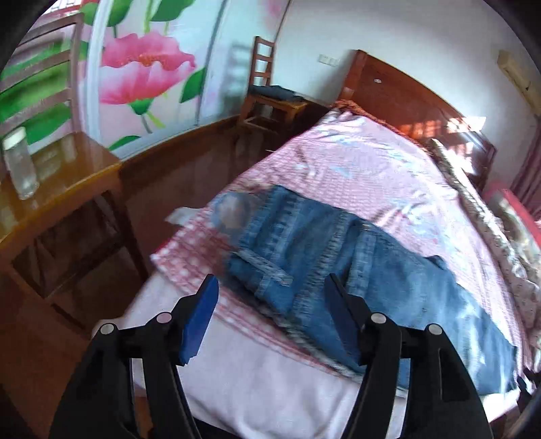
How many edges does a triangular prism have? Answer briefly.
Nine edges
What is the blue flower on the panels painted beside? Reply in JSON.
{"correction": "The flower is pink, not blue", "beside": "green leaves"}
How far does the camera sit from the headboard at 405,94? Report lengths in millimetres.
1257
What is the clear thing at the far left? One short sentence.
It is a clear container, like a jar or glass.
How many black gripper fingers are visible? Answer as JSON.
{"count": 2}
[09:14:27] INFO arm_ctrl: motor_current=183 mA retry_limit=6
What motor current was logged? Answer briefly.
183 mA
